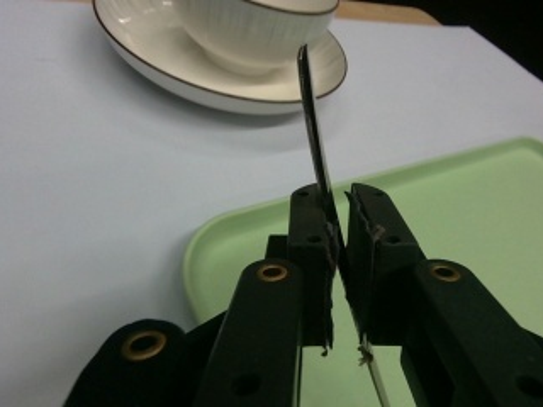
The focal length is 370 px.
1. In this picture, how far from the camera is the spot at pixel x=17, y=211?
About 17.3 cm.
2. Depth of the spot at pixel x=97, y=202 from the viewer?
Roughly 18.6 cm.
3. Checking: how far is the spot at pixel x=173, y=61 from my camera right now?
About 26.5 cm from the camera.
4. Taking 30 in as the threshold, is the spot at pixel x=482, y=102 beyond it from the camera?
Nope
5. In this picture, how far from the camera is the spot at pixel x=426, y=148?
Somewhere near 30.2 cm.
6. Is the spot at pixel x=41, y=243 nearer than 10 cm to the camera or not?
Nope
